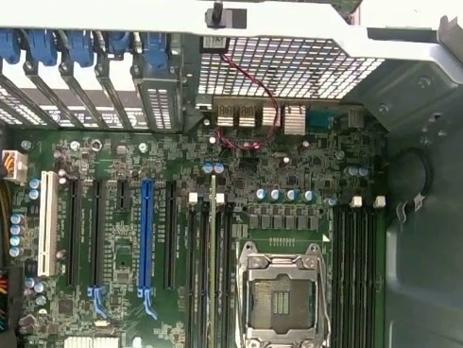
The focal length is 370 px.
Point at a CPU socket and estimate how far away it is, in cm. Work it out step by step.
Location: (282, 308)
Edge pixels: (238, 301), (325, 301)
Size in pixels = 325 - 238 = 87 px
Real size: about 7.4 cm
Distance = focal length * real size / size in pixels = 370 * 7.4 / 87 = 31.5 cm
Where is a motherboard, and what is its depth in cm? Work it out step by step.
Location: (129, 219)
Edge pixels: (25, 282), (383, 269)
Size in pixels = sqrt((383 - 25)^2 + (282 - 269)^2) = 358 px
Real size: about 30.4 cm
Distance = focal length * real size / size in pixels = 370 * 30.4 / 358 = 31.4 cm
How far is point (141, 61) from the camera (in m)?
0.210
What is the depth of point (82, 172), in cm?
31.8
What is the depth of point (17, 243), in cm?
30.6
